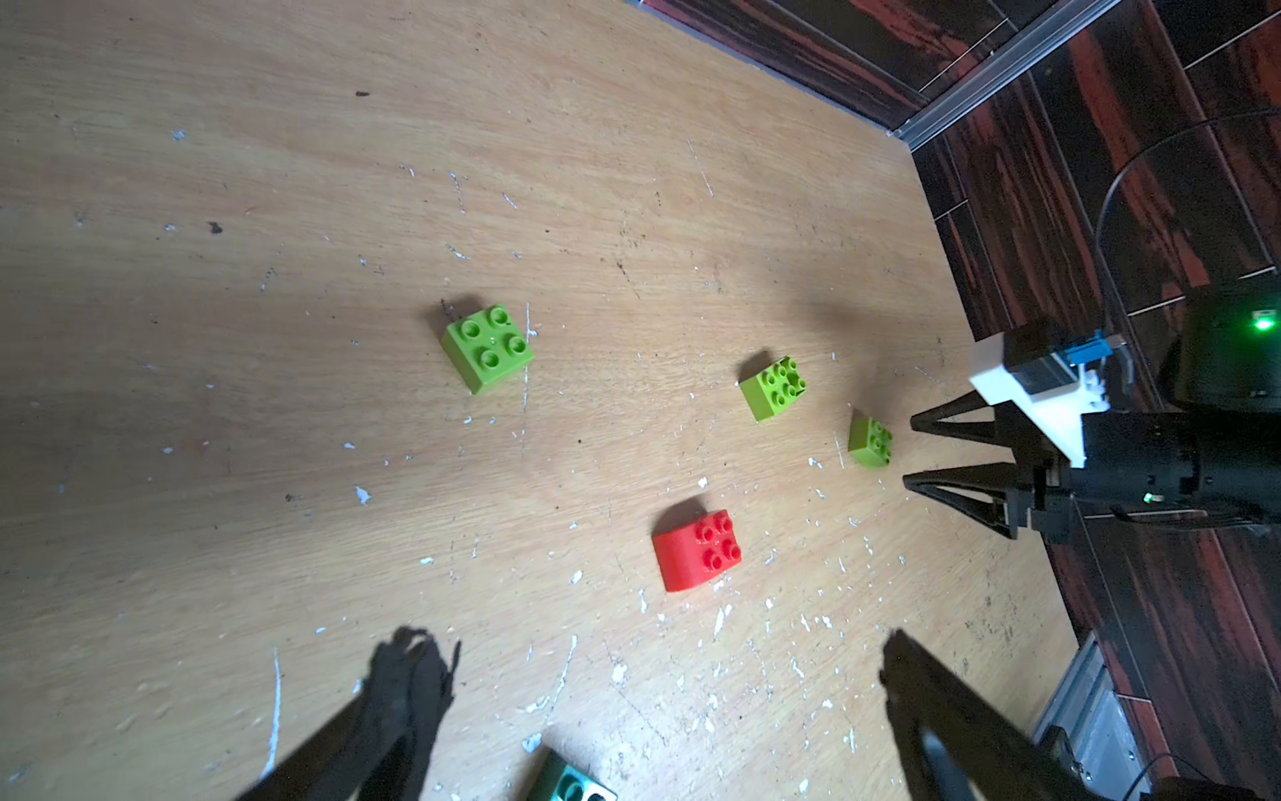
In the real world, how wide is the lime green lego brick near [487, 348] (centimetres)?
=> My estimate is 3.5 cm.
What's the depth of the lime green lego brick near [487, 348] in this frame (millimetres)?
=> 226 mm.
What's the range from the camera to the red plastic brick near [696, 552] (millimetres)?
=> Depth: 264 mm.
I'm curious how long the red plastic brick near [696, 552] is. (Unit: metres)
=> That's around 0.050 m.
